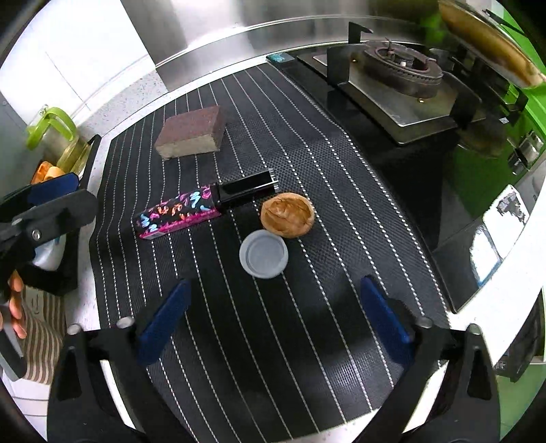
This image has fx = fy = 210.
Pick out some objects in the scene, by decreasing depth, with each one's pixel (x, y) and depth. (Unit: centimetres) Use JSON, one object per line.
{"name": "brown sponge block", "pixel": [201, 131], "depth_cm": 18.1}
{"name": "brown walnut shell", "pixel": [288, 215], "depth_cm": 14.2}
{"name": "gray plastic bottle cap", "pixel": [263, 254], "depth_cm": 13.6}
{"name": "black striped mat", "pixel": [295, 353], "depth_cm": 11.8}

